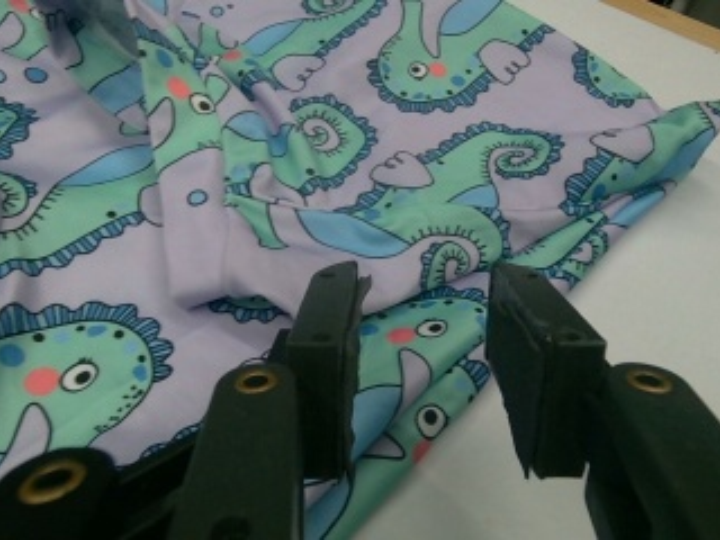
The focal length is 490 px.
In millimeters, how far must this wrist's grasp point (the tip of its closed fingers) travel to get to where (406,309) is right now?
44

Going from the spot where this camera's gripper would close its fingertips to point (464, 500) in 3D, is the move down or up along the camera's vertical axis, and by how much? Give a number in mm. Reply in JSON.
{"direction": "down", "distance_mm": 54}

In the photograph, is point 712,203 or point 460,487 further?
point 712,203

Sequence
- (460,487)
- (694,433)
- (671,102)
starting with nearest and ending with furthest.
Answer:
(694,433)
(460,487)
(671,102)

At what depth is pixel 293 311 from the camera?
0.145 m

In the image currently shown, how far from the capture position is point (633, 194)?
0.651 ft

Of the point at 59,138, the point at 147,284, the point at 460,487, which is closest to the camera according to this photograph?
the point at 460,487

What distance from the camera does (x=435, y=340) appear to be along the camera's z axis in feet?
0.471

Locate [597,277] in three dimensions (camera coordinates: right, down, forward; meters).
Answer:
(0.089, 0.003, 0.179)

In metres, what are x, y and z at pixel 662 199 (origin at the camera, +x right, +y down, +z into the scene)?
(0.130, -0.031, 0.203)

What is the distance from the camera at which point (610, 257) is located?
18.6 centimetres

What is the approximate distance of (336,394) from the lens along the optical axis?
0.242 feet

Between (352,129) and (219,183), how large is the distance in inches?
2.55

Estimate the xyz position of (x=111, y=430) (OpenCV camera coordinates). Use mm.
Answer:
(-65, 42, 131)

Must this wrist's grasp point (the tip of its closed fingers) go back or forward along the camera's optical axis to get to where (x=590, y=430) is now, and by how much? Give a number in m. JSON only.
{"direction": "back", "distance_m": 0.042}

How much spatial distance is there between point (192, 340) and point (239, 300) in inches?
0.72

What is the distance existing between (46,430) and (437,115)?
180mm

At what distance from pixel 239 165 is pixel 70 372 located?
0.085 m

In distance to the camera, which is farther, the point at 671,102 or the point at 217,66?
the point at 671,102

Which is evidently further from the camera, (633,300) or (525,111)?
(525,111)

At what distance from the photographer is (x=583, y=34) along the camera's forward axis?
0.987 ft

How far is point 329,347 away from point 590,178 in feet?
0.504

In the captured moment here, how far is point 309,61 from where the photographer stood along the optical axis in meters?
0.227

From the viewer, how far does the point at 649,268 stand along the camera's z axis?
184 millimetres

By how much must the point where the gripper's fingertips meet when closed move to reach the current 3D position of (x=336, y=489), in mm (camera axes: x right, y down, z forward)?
(-20, 47, 8)

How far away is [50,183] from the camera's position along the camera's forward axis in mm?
174

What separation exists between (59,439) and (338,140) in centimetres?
14.1
